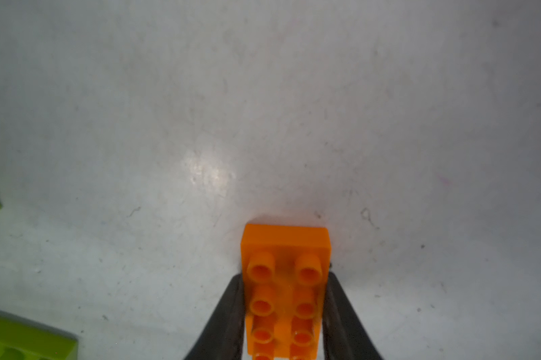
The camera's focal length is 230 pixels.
Going by the hand-eye camera, the hand must shift toward the orange brick located at 286,254 up.
